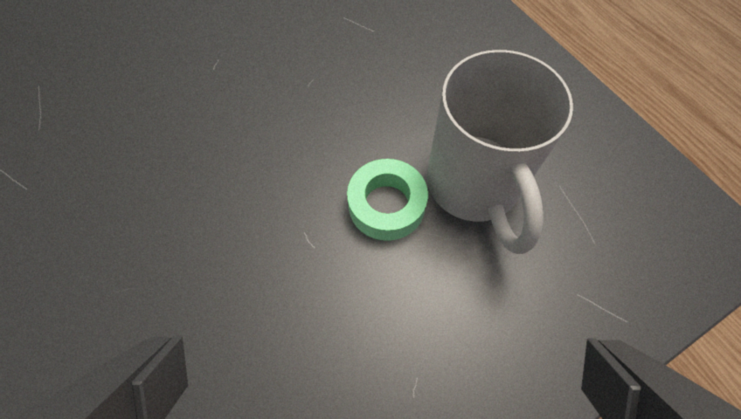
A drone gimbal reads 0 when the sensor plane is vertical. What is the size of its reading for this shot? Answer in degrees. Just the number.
64
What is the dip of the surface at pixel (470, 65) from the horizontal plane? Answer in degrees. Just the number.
90
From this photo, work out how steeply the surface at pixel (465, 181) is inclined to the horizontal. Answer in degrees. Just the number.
89
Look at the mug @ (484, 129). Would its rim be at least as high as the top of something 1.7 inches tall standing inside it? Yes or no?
yes
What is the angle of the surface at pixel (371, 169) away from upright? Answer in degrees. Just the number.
90
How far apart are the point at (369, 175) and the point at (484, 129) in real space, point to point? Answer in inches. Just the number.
3.8
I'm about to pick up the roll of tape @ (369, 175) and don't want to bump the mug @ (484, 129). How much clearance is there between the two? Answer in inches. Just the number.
0.2
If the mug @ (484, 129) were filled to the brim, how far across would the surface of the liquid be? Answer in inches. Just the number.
2.7
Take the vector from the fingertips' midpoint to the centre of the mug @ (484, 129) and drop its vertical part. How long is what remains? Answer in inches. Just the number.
6.6
